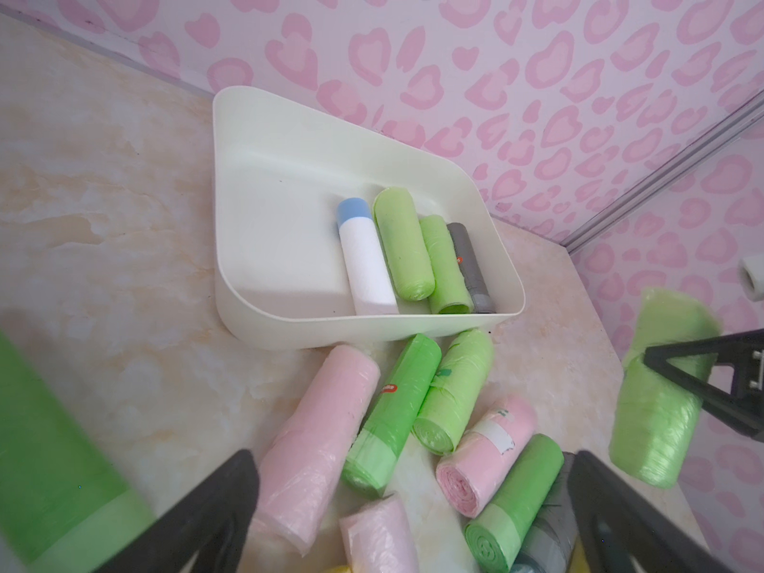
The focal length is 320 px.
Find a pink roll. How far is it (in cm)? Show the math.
Position in the image: (306, 456)
Edges: (280, 432), (344, 458)
Span in the image = √((344 - 280)² + (458 - 432)²) = 69 px
True span ≈ 5.0 cm
Depth = focal length × true span / span in the image = 320 × 5.0 / 69 = 23.2 cm
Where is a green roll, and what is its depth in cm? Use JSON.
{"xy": [494, 534], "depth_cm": 27.8}
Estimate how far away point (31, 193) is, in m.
0.249
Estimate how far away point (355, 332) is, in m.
0.290
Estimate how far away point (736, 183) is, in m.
0.607
